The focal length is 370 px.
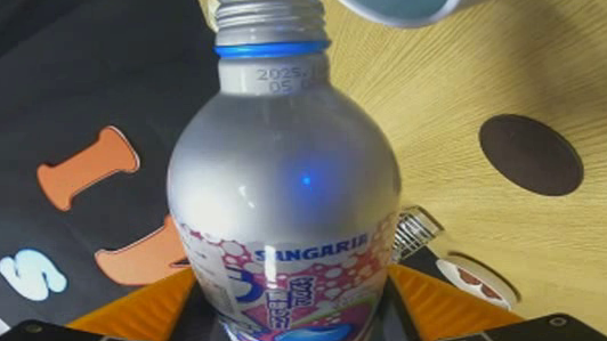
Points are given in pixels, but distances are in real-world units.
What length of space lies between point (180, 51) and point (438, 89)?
1.840ft

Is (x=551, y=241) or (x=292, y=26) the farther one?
(x=551, y=241)

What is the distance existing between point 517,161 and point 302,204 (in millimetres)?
188

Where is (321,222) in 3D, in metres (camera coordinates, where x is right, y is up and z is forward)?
(0.004, -0.013, 0.082)

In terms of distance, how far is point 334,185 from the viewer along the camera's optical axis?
8.2 centimetres

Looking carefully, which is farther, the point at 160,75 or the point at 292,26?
the point at 160,75

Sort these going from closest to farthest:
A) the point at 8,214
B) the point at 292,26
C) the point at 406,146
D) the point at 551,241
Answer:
the point at 292,26 → the point at 551,241 → the point at 406,146 → the point at 8,214

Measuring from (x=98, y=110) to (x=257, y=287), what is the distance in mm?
664

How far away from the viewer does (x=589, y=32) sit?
0.349 ft

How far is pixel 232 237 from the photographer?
8.3 centimetres

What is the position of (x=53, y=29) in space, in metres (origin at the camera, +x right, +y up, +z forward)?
(-0.493, 0.311, 0.565)

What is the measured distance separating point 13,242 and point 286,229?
2.634 feet

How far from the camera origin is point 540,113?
6.51 inches

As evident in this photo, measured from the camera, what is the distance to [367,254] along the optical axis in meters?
0.093

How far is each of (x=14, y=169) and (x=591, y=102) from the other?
33.16 inches

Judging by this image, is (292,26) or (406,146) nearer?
(292,26)

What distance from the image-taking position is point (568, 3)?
10.4cm

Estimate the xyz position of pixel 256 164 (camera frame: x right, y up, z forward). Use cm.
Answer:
(-1.0, 0.1, 7.9)

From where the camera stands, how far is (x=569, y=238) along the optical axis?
0.210m

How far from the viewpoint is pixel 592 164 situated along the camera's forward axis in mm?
154

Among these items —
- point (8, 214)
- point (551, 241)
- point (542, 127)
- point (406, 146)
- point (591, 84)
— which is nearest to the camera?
point (591, 84)

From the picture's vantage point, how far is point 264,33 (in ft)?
0.259

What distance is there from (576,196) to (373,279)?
16.4cm
